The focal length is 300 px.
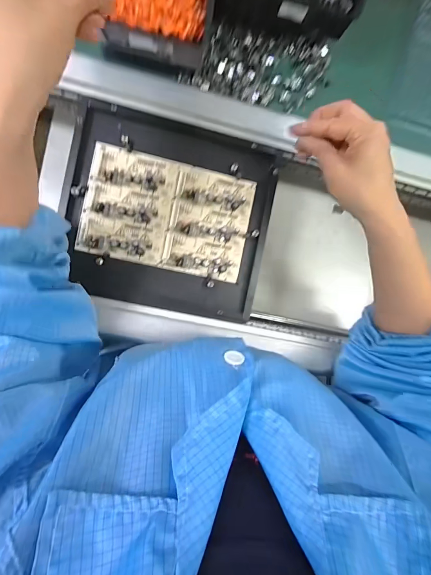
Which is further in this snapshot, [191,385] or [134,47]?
[134,47]

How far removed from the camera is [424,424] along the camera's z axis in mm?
269

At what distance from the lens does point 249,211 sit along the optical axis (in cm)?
40.6

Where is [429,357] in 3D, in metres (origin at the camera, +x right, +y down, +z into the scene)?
(0.214, 0.070, 0.299)

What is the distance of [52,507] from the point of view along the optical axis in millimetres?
167

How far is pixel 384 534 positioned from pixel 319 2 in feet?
1.63

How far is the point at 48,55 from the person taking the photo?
0.20m

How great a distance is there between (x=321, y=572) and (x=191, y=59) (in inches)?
18.39

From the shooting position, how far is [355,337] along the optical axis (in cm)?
37.7

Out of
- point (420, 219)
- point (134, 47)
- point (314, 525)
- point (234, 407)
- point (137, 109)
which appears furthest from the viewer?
point (420, 219)

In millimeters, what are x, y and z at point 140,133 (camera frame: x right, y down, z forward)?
(-96, -196, 384)

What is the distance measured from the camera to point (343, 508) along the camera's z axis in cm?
18.8

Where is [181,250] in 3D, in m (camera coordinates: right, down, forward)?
(-0.044, -0.049, 0.396)

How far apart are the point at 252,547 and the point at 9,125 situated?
30.3 cm

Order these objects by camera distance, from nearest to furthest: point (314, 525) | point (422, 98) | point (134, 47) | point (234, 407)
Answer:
point (314, 525), point (234, 407), point (134, 47), point (422, 98)

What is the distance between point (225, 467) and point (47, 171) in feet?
1.63

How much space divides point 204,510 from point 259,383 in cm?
11.9

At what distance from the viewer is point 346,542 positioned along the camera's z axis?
0.17 metres

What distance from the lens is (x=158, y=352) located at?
0.975 ft

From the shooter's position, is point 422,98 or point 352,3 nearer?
point 352,3

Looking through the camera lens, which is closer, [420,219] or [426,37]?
[426,37]

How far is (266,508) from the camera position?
191mm

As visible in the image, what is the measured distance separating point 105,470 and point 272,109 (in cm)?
43.8
